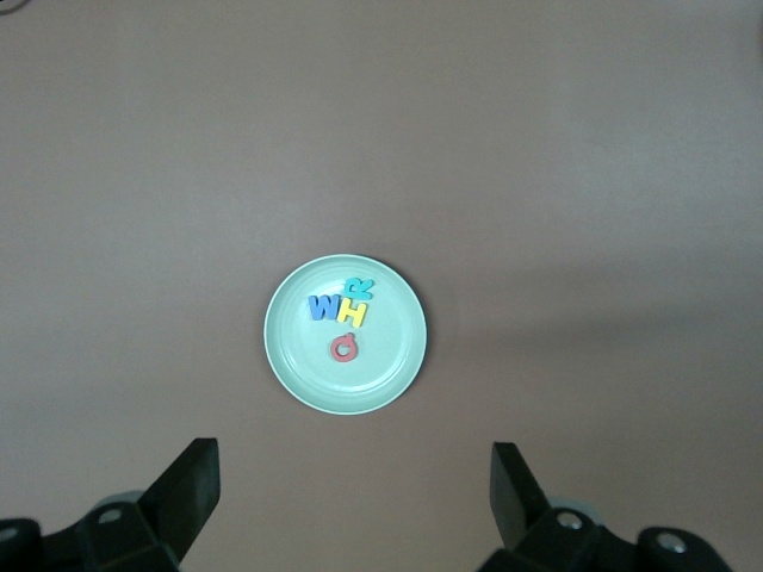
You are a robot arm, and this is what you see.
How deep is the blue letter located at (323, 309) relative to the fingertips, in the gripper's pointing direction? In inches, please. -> The blue letter located at (323, 309): 16.6 in.
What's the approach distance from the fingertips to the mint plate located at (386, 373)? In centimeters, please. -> The mint plate located at (386, 373) is 42.0 cm ahead.
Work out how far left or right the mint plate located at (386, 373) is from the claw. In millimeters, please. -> About 12 mm to the right.
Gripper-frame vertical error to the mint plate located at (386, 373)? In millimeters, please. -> The TCP, moving up or down in the end effector's frame to center on the mint plate located at (386, 373), needs to go 80 mm down.
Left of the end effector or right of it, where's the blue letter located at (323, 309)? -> Going by the photo, left.
